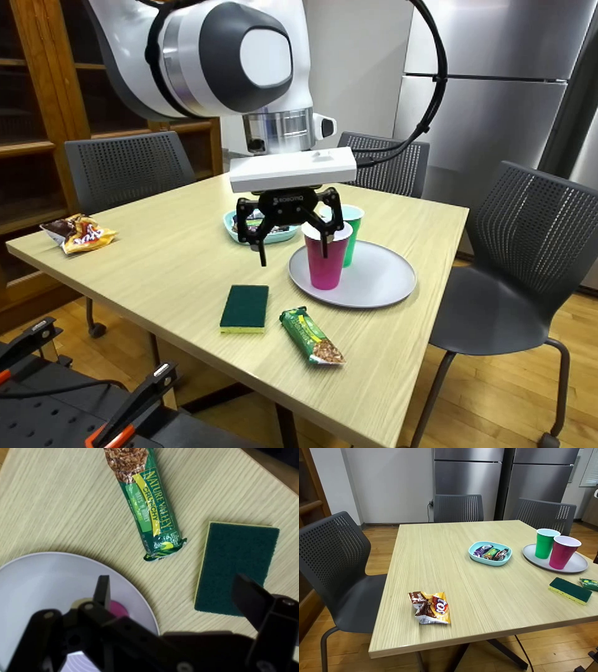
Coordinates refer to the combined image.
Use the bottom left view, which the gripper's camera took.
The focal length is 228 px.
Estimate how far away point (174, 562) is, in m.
0.281
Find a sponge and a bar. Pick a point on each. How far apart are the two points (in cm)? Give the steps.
Sponge: at (235, 560), depth ≈ 25.3 cm
Bar: at (149, 507), depth ≈ 23.7 cm
Gap across the image ≈ 11.2 cm
Depth gap = 25.3 - 23.7 = 1.6 cm
Distance = √(gap across the image² + depth gap²) = √(11.2² + 1.6²) = 11.3 cm
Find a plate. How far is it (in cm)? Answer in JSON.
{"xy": [30, 582], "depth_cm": 30.9}
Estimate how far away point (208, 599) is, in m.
0.272
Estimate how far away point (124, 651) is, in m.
0.086
